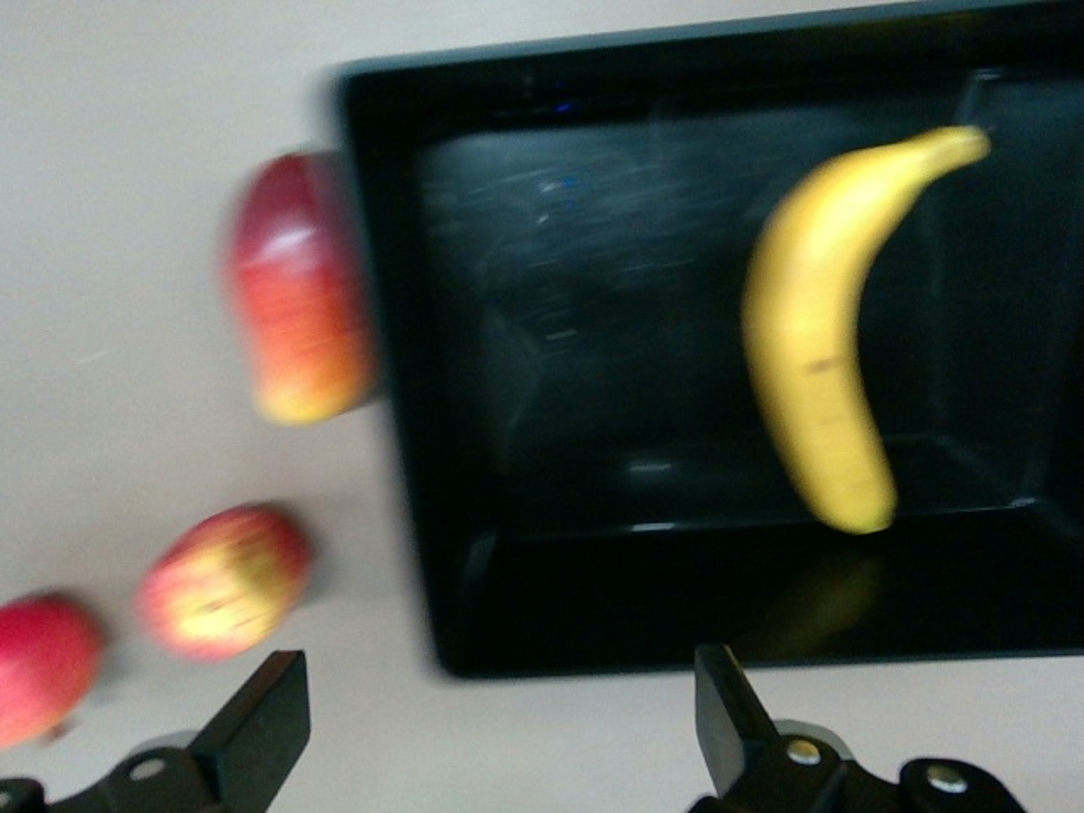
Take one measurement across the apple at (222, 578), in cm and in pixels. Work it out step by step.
Actual size ≈ 6.6 cm
Edge pixels: (181, 536), (273, 629)
Size in pixels = sqrt((273 - 181)^2 + (629 - 536)^2) = 131 px
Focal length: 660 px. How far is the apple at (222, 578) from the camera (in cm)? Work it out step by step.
Depth = focal length * actual size / size in pixels = 660 * 6.6 / 131 = 33.3 cm
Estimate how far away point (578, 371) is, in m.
0.336
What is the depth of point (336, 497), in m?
0.368
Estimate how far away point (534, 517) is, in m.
0.368
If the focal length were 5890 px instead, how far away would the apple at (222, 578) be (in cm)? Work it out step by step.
Depth = focal length * actual size / size in pixels = 5890 * 6.6 / 131 = 296.7 cm
